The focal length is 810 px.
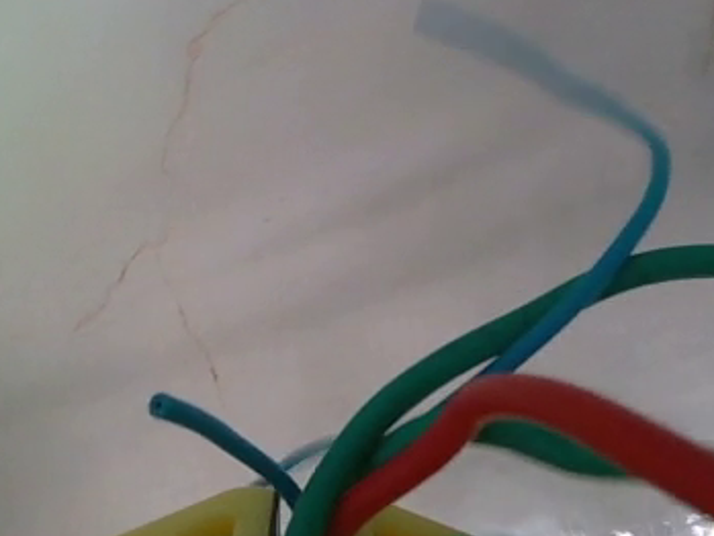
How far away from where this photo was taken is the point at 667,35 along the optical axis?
0.444ft

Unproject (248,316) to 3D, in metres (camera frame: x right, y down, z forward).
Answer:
(-0.025, 0.011, 0.183)

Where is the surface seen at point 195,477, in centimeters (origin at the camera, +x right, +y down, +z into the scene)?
(-4.1, 5.2, 20.0)

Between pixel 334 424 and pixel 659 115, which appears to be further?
pixel 334 424

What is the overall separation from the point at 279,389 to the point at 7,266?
0.09 meters

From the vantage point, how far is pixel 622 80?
0.14 m

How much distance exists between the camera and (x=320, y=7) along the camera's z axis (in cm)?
16.0

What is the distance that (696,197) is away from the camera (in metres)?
0.14

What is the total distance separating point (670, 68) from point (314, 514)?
3.96 inches

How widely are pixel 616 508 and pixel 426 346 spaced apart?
4.6 centimetres

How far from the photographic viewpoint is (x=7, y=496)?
0.767ft

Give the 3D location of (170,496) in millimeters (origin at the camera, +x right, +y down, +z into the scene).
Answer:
(-48, 59, 205)

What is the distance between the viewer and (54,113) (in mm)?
195

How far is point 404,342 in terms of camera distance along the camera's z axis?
16.8 cm

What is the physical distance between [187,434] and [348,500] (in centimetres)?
13.2

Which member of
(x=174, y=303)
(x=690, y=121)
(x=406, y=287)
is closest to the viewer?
(x=690, y=121)

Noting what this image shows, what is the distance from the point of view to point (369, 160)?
162 millimetres

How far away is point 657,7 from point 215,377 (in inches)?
4.80

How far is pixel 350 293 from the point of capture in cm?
17.0

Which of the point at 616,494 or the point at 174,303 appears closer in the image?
the point at 616,494

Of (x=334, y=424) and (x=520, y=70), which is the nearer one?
(x=520, y=70)

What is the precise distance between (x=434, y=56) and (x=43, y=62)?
4.00 inches

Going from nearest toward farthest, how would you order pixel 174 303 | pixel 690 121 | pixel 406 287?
1. pixel 690 121
2. pixel 406 287
3. pixel 174 303
